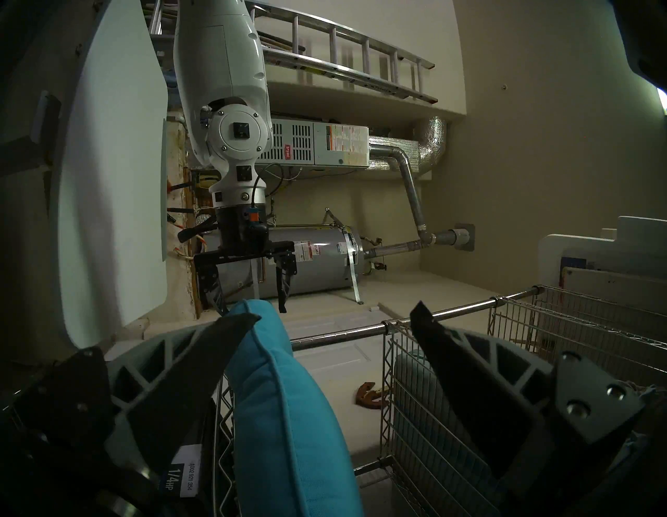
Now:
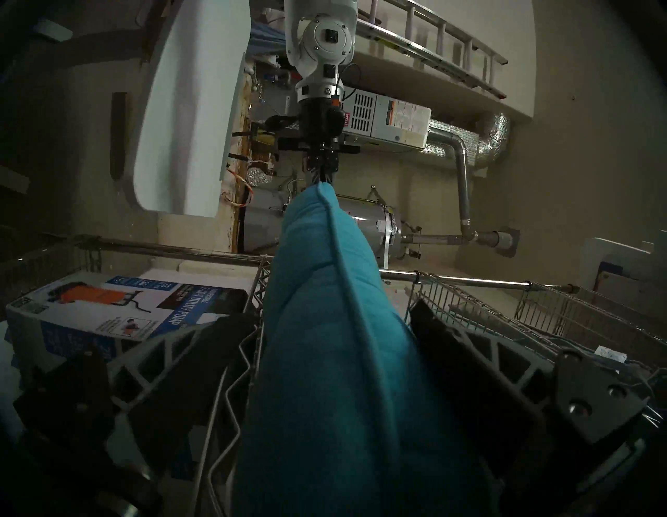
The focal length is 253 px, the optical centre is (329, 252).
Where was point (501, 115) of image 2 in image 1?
[436, 118]
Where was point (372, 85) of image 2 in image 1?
[307, 111]
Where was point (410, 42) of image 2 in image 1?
[336, 65]
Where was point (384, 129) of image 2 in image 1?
[327, 155]
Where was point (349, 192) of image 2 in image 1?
[305, 220]
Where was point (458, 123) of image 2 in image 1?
[396, 133]
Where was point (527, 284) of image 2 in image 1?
[493, 300]
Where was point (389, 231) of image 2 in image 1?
[351, 250]
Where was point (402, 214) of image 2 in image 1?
[360, 230]
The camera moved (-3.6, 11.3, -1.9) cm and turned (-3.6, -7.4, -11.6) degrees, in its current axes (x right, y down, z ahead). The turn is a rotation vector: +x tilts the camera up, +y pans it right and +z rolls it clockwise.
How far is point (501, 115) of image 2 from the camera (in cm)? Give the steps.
Match in image 1: (436, 118)
Lens distortion: too large to triangulate
Estimated depth ≈ 223.1 cm
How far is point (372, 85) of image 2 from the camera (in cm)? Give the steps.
Match in image 1: (307, 111)
Lens distortion: too large to triangulate
Estimated depth ≈ 226.7 cm
